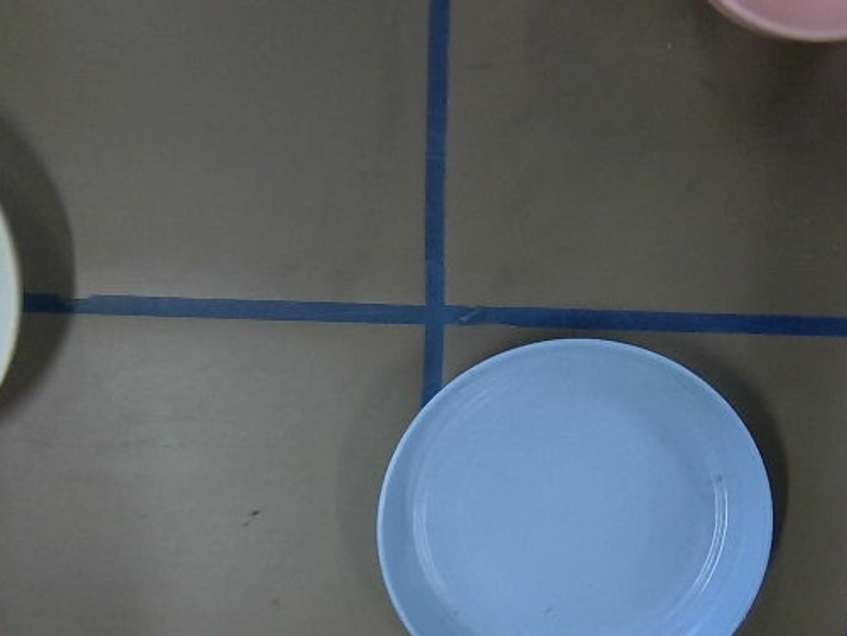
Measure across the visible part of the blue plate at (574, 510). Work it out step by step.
Physical size ≈ 20.2 cm
Opposite edges: (378, 525), (771, 525)
Size in the image = 771 − 378 = 393 px
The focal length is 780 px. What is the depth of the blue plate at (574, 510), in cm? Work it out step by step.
Depth = focal length × physical size / size in the image = 780 × 20.2 / 393 = 40.1 cm
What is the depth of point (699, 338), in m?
0.406
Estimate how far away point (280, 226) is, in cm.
39.6
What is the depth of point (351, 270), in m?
0.401
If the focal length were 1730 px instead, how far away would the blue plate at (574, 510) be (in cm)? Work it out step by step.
Depth = focal length × physical size / size in the image = 1730 × 20.2 / 393 = 88.9 cm
